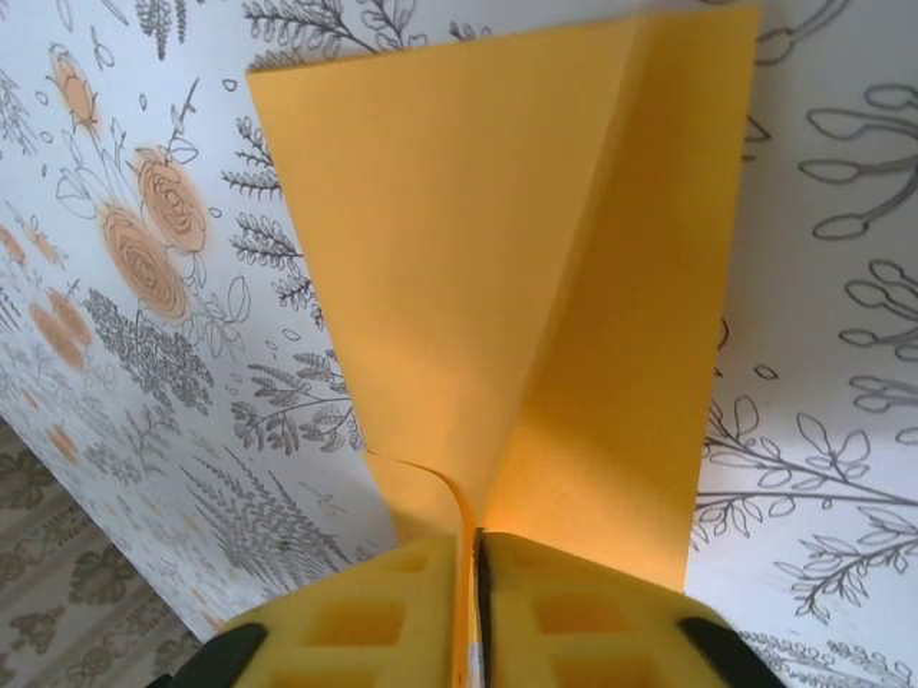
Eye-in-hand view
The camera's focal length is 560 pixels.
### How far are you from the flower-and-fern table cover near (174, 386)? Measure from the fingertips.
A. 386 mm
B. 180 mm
B

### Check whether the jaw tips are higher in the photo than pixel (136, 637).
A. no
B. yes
B

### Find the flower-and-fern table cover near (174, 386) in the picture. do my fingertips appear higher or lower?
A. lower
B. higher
A

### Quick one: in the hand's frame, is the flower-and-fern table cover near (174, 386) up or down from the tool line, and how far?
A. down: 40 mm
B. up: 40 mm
A

